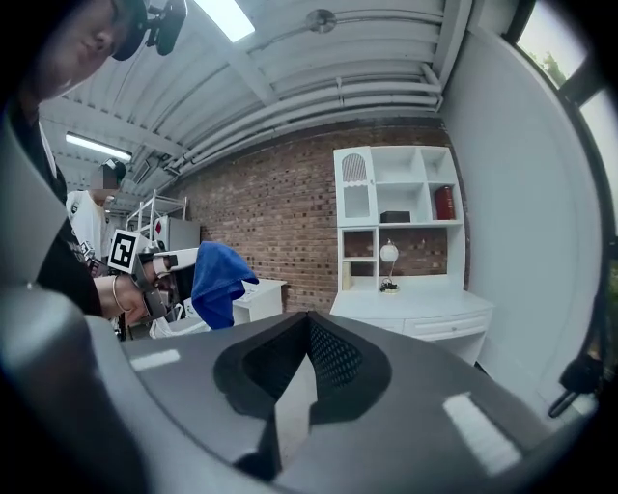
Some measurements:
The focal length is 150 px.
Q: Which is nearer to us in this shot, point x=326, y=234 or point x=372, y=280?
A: Point x=372, y=280, I think.
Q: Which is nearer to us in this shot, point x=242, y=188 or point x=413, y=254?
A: Point x=413, y=254, I think.
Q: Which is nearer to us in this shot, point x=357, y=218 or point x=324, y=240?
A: Point x=357, y=218, I think.
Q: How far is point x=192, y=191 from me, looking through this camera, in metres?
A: I'd estimate 2.17 metres.
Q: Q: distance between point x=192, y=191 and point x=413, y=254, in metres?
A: Roughly 3.42 metres.
